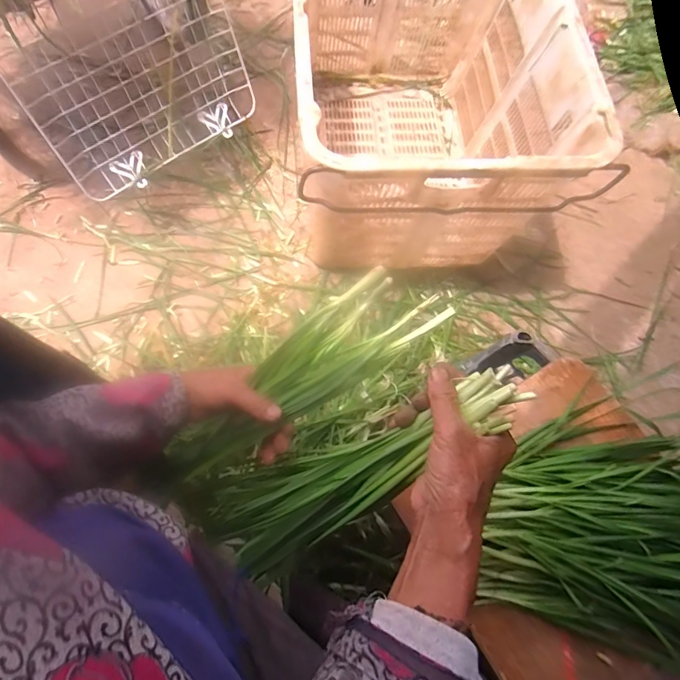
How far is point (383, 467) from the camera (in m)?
0.363
